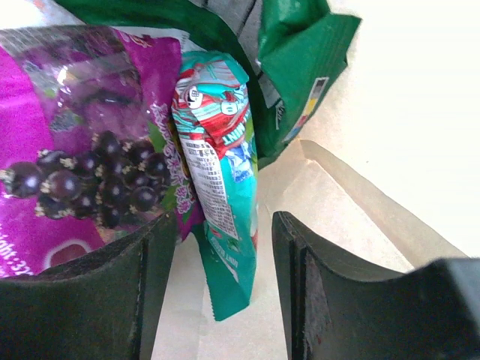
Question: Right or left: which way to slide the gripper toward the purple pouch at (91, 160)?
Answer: left

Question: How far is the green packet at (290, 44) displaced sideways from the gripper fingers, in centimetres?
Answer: right by 3.3 cm

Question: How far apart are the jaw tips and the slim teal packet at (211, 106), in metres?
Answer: around 0.056 m

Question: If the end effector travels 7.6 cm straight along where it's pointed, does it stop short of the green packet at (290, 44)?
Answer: no

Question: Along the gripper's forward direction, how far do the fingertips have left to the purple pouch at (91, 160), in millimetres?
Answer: around 13 mm

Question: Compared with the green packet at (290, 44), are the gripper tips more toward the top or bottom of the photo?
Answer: bottom

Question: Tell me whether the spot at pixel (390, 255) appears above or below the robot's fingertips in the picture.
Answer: below

